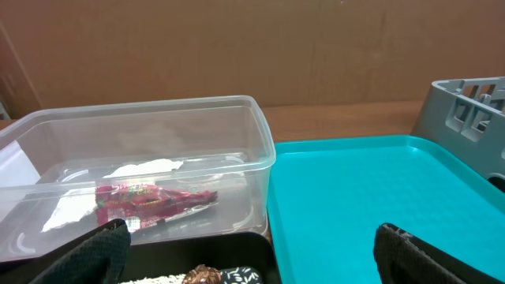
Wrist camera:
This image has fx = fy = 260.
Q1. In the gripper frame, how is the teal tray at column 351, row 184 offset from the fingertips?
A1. Right by 5.5 inches / down by 5.5 inches / forward by 8.9 inches

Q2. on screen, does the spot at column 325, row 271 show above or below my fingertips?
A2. Below

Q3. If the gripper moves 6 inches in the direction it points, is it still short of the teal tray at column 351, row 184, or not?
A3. Yes

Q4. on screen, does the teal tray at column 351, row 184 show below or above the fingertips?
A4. Above

